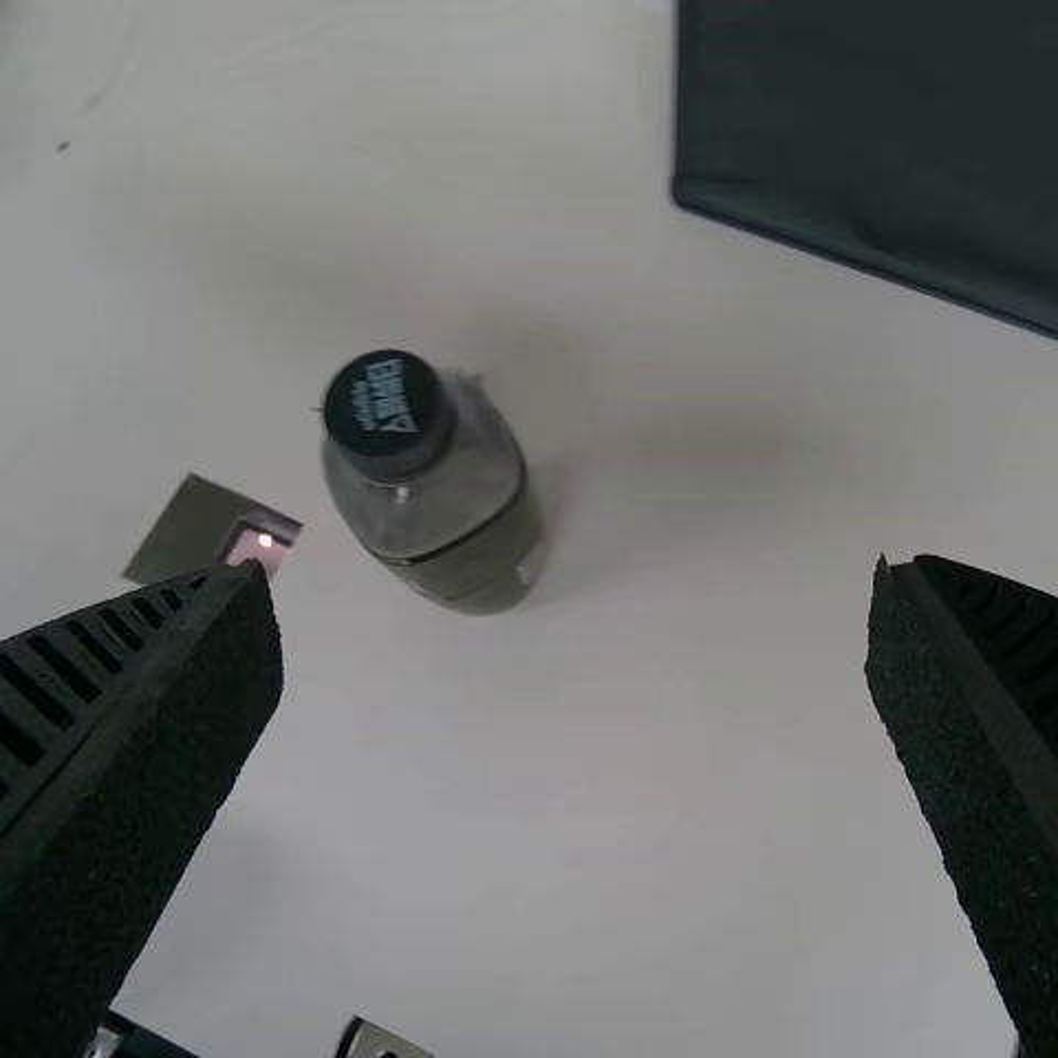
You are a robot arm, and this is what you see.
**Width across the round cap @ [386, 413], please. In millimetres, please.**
41 millimetres

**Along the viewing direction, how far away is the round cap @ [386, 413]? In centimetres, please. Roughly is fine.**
27 centimetres

